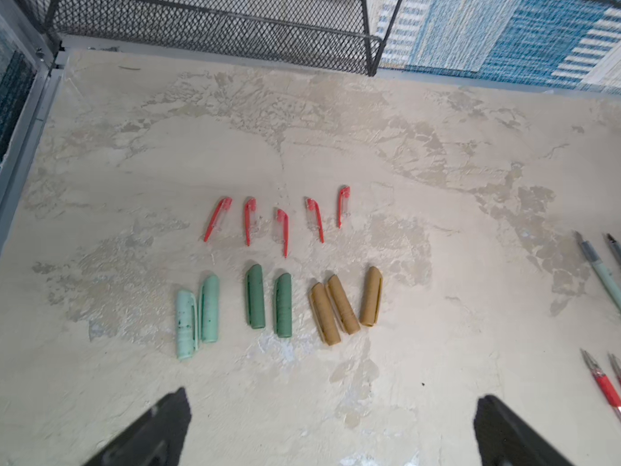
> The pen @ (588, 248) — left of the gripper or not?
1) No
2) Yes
1) No
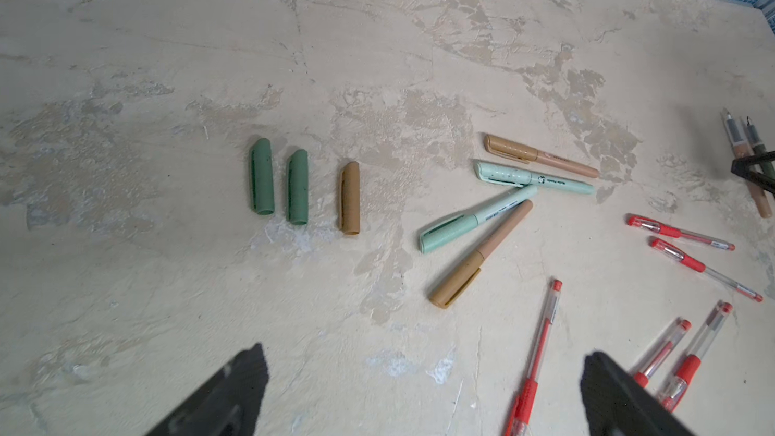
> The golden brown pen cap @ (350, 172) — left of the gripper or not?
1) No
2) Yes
2) Yes
